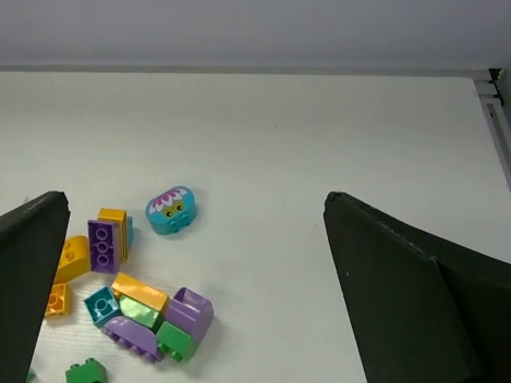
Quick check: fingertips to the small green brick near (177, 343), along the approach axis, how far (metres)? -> About 0.04 metres
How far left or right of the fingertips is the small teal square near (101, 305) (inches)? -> Left by 4 inches
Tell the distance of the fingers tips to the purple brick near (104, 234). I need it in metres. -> About 0.36 metres
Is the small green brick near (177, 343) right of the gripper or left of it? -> Left
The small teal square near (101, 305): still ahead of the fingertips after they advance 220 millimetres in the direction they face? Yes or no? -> No
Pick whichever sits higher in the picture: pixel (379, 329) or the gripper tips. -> The gripper tips
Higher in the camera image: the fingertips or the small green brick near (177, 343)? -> The fingertips
